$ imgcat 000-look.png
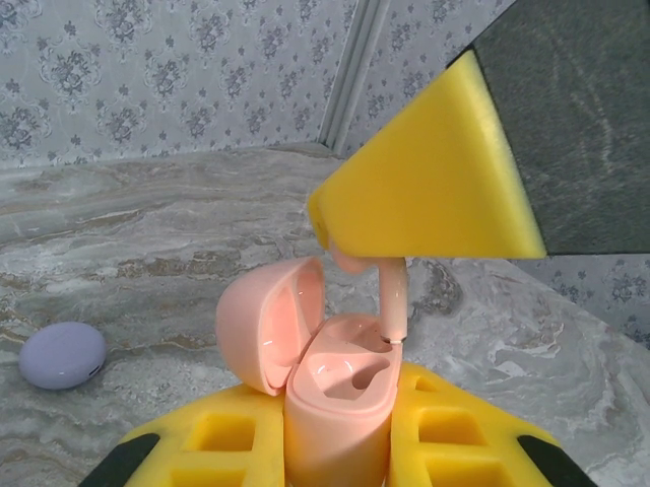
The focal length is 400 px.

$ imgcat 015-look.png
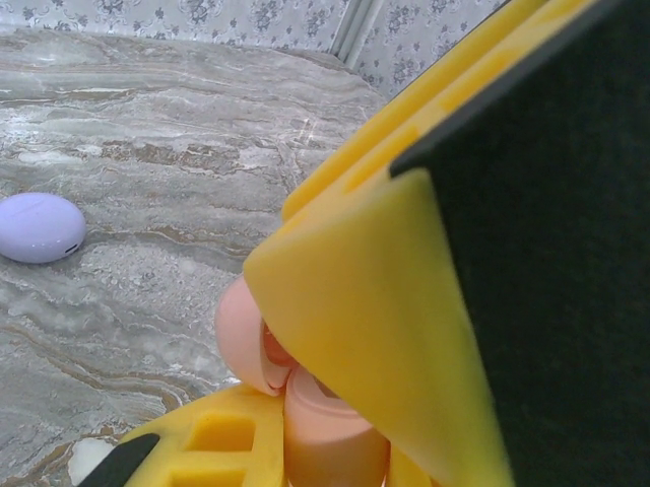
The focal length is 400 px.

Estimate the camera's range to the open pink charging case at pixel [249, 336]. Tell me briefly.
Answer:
2.7 inches.
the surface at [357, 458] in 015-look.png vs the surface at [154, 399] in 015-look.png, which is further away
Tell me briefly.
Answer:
The surface at [154, 399] in 015-look.png.
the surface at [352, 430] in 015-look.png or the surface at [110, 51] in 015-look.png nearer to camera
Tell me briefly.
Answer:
Pretty sure it's the surface at [352, 430] in 015-look.png.
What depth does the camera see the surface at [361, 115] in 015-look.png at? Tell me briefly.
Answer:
The surface at [361, 115] in 015-look.png sits about 23.1 inches away.
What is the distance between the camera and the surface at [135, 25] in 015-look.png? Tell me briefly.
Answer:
That's 19.6 inches.
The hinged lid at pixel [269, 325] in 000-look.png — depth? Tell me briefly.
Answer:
The hinged lid at pixel [269, 325] in 000-look.png sits about 2.9 inches away.
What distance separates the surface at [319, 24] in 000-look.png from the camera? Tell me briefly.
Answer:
Roughly 27.0 inches from the viewpoint.
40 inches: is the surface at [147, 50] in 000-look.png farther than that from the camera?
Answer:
nope
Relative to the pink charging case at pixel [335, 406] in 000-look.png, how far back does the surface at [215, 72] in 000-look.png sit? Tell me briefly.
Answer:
My estimate is 20.5 inches.
